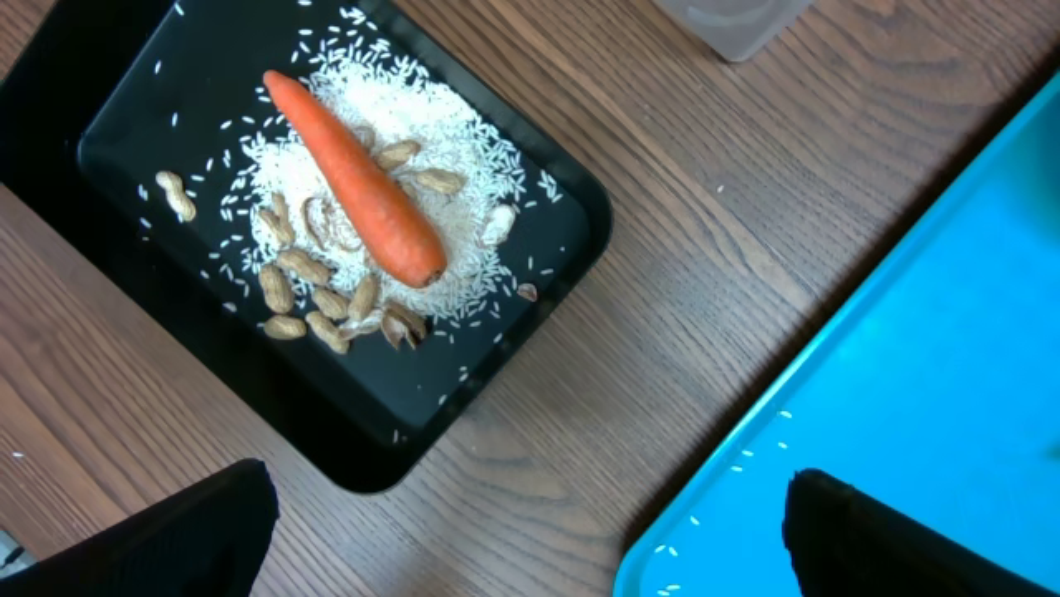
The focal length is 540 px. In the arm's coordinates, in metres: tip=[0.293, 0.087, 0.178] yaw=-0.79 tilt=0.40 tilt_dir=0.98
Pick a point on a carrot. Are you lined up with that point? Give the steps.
Carrot: pixel (403, 242)
Going straight down, the gripper lands at: (560, 345)
Offset right in the picture ≈ -0.069 m
Offset up in the picture ≈ 0.050 m
Picture right, in the arm's axes = (cos(yaw), sin(yaw)) = (cos(-0.79), sin(-0.79)) = (0.704, -0.710)
Picture up, in the arm's axes = (-sin(yaw), cos(yaw)) = (0.710, 0.704)
Move = offset right × picture right + offset up × picture up = -0.069 × (0.704, -0.710) + 0.050 × (0.710, 0.704) = (-0.013, 0.084) m
Target = tip + move = (0.293, 0.087) + (-0.013, 0.084) = (0.280, 0.171) m
Length of the move = √((-0.013)² + 0.084²) = 0.085 m
Lined up (within 0.02 m)? 0.085 ≥ 0.02, so no
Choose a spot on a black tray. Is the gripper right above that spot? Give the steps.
Black tray: pixel (90, 138)
Going straight down, the gripper lands at: (560, 345)
Offset right in the picture ≈ -0.256 m
Offset up in the picture ≈ 0.108 m
Picture right, in the arm's axes = (cos(yaw), sin(yaw)) = (cos(-0.79), sin(-0.79)) = (0.704, -0.710)
Picture up, in the arm's axes = (-sin(yaw), cos(yaw)) = (0.710, 0.704)
Move = offset right × picture right + offset up × picture up = -0.256 × (0.704, -0.710) + 0.108 × (0.710, 0.704) = (-0.104, 0.258) m
Target = tip + move = (0.293, 0.087) + (-0.104, 0.258) = (0.189, 0.345) m
Length of the move = √((-0.104)² + 0.258²) = 0.278 m
Lined up (within 0.02 m)? 0.278 ≥ 0.02, so no
